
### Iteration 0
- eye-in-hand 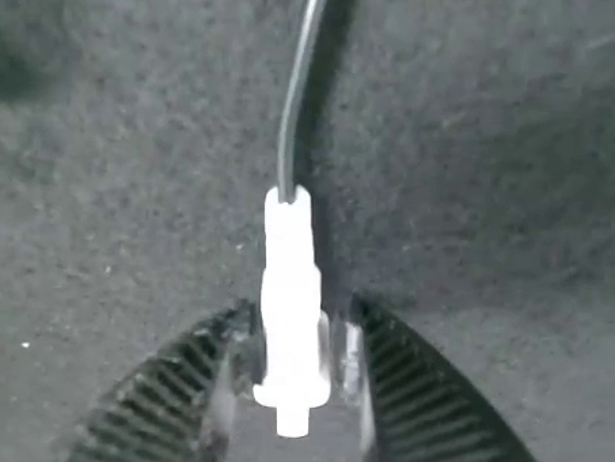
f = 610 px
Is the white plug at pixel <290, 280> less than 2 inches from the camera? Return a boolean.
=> false
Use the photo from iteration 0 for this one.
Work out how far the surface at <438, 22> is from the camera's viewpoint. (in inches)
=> 3.5 inches

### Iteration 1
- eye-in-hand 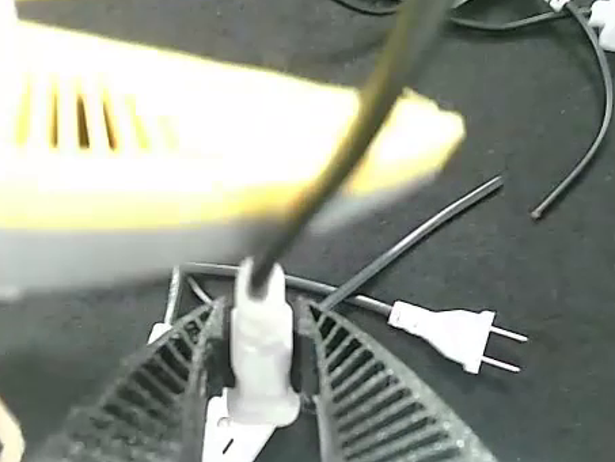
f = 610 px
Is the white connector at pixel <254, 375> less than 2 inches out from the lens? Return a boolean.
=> false
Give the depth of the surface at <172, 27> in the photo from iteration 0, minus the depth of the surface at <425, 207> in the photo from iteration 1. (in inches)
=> -7.1 inches
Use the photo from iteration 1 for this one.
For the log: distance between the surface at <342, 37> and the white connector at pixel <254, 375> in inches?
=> 9.0 inches
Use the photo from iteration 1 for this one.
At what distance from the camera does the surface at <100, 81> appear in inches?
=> 2.7 inches
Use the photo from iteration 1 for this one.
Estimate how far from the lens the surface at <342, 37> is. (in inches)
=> 12.2 inches
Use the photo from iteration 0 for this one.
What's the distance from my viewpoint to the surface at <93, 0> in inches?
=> 3.6 inches
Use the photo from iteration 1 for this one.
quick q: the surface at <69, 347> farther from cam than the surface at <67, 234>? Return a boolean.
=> true
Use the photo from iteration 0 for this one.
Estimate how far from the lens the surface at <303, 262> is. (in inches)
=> 4.3 inches
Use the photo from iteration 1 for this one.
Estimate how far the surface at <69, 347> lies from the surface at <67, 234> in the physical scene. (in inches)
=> 8.0 inches
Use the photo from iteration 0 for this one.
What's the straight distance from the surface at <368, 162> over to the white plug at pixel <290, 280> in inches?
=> 1.0 inches
